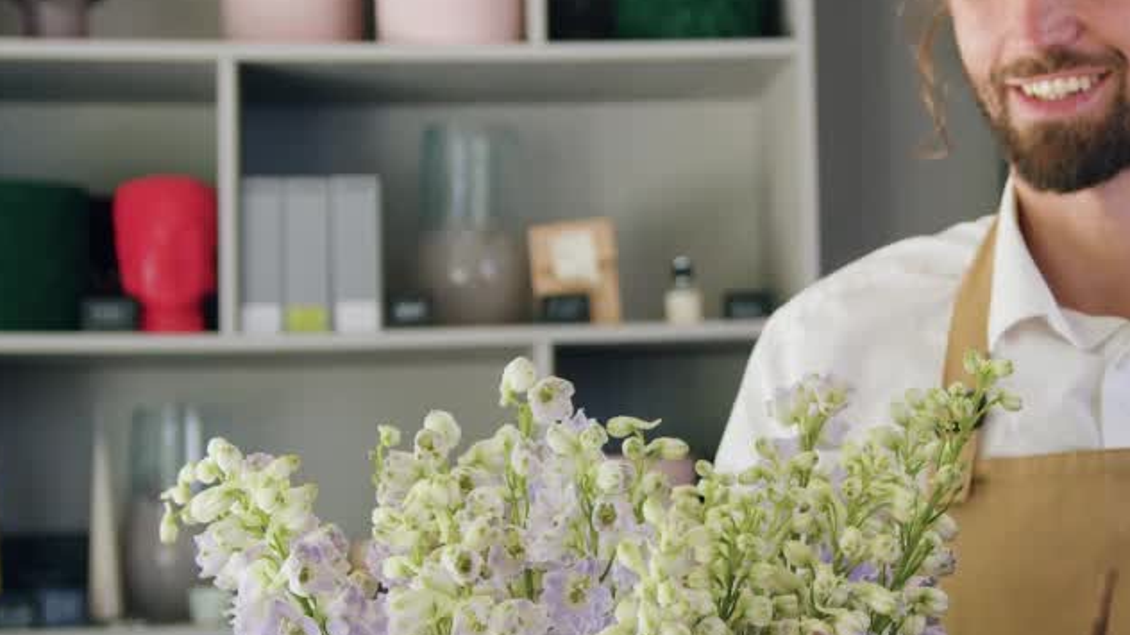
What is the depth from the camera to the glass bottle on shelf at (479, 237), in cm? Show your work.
Edge pixels: (462, 125), (475, 325)
True span parallel to the image plane ≈ 30.7 cm
Apparent span = √((475 - 462)² + (325 - 125)²) = 200 px
Focal length ≈ 1910 px
Depth = focal length × true span / apparent span = 1910 × 30.7 / 200 = 293.2 cm
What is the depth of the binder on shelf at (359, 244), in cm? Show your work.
Edge pixels: (355, 175), (359, 332)
True span parallel to the image plane ≈ 23.3 cm
Apparent span = √((359 - 355)² + (332 - 175)²) = 157 px
Depth = focal length × true span / apparent span = 1910 × 23.3 / 157 = 283.5 cm
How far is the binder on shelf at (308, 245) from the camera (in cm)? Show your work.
Edge pixels: (306, 177), (306, 332)
True span parallel to the image plane ≈ 22.9 cm
Apparent span = 332 - 177 = 155 px
Depth = focal length × true span / apparent span = 1910 × 22.9 / 155 = 282.2 cm
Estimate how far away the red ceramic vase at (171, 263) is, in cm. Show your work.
Edge pixels: (164, 174), (164, 333)
True span parallel to the image plane ≈ 23.2 cm
Apparent span = 333 - 174 = 159 px
Depth = focal length × true span / apparent span = 1910 × 23.2 / 159 = 278.7 cm
